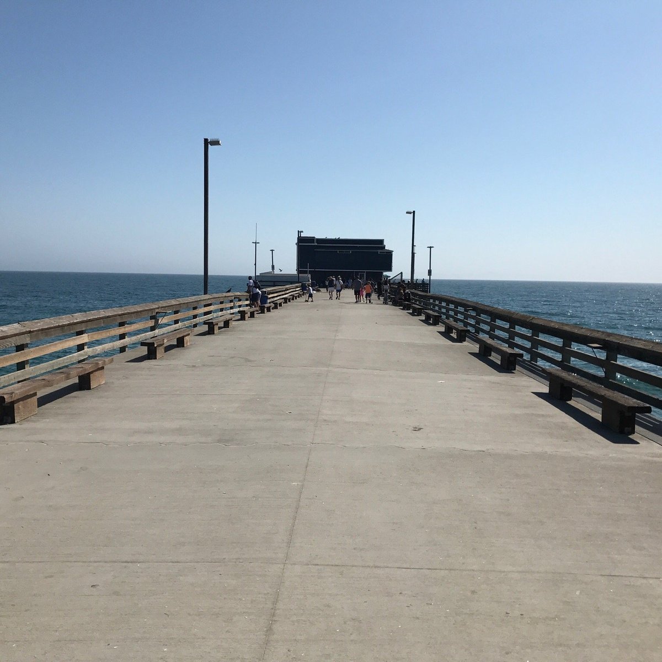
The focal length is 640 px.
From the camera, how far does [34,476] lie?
5.54m

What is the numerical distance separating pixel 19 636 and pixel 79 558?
32.8 inches

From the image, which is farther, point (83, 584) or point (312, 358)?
point (312, 358)

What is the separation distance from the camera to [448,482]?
554 cm

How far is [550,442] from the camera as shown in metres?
6.92

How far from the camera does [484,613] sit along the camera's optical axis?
11.3 ft

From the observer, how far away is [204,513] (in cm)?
474

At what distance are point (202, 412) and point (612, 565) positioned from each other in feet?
17.3

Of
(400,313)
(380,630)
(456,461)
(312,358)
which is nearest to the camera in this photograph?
(380,630)

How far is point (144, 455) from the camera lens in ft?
20.2

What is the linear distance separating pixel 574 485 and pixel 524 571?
1844mm

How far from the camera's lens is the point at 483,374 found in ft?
38.1

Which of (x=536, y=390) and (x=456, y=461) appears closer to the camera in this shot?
(x=456, y=461)

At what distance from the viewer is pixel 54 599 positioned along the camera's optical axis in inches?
139

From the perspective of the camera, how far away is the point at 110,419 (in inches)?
299

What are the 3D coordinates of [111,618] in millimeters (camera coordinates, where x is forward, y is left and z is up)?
(3365, 1159, -1518)

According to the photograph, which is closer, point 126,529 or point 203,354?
point 126,529

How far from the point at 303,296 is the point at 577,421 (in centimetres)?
4384

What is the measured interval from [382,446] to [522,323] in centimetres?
780

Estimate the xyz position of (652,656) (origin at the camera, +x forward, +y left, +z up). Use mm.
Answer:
(3102, -1566, -1585)

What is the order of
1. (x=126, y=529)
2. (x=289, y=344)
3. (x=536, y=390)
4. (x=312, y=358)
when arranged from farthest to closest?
(x=289, y=344), (x=312, y=358), (x=536, y=390), (x=126, y=529)

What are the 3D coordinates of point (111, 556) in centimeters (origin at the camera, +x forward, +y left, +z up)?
(404, 139, -143)

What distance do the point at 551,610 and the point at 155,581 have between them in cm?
225
